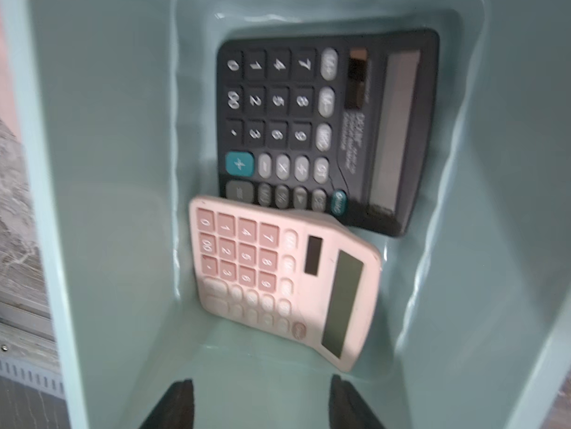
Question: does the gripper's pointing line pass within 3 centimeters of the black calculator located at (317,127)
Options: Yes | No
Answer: No

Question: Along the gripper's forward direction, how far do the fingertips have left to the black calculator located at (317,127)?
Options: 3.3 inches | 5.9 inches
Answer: 5.9 inches

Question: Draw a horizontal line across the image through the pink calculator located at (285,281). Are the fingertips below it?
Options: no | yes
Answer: yes

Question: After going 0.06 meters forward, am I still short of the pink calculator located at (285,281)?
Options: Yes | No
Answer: Yes

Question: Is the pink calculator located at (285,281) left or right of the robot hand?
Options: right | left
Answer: right

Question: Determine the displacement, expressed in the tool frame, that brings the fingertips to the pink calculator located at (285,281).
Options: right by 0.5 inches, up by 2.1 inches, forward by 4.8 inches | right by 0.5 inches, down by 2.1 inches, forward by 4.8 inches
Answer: right by 0.5 inches, down by 2.1 inches, forward by 4.8 inches

